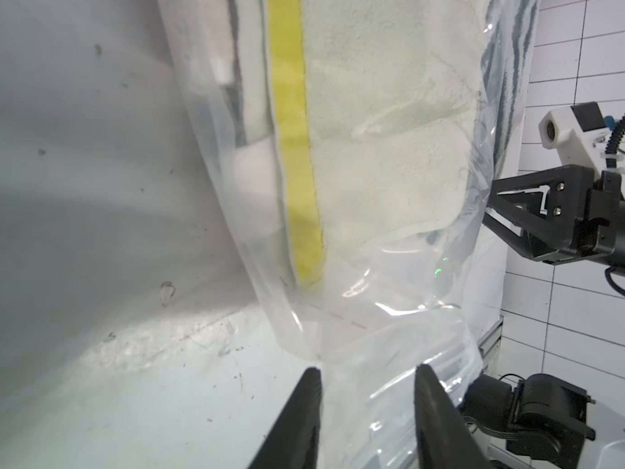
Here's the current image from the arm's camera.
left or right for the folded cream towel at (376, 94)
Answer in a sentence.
The lateral correction needed for the folded cream towel at (376, 94) is to the right.

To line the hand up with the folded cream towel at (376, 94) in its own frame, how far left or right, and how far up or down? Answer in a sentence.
To center the folded cream towel at (376, 94) on the tool axis, the gripper moves 1.1 centimetres to the right and 6.6 centimetres up.

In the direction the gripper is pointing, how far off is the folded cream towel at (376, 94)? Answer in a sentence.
Projected onto the approach axis, the distance from the fingertips to the folded cream towel at (376, 94) comes to 8.4 centimetres.

